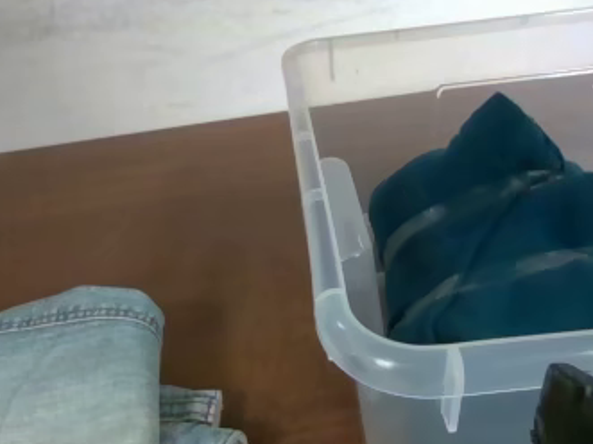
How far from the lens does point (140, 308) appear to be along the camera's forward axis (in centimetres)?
29.4

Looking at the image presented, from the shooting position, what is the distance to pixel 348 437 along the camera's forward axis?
28.9 cm

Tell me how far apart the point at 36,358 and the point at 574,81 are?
35.1 cm

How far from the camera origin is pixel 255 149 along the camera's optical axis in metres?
0.55

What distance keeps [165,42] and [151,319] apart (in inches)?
14.02

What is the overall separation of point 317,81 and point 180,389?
192 millimetres

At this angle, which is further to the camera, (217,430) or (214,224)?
(214,224)

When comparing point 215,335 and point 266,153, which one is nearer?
point 215,335

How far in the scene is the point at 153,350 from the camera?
283 mm

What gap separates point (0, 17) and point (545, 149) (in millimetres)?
492

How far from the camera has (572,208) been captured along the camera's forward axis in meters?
0.28

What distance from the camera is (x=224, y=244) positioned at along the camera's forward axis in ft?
1.41

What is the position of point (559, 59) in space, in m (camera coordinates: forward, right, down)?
(0.363, 0.162, -0.100)

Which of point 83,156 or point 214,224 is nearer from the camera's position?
point 214,224

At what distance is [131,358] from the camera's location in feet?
0.90

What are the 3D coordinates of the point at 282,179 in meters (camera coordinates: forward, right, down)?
(0.499, -0.013, -0.037)

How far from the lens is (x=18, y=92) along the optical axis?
0.57 meters

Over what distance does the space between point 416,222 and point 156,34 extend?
371 mm

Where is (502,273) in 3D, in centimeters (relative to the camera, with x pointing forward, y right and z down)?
(26.8, 9.2, 2.3)

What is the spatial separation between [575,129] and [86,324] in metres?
0.33

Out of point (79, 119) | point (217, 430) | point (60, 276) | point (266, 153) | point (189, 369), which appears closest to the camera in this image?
point (217, 430)

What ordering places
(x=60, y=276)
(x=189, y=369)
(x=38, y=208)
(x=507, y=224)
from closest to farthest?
(x=507, y=224) → (x=189, y=369) → (x=60, y=276) → (x=38, y=208)

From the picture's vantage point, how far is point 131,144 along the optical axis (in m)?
0.59
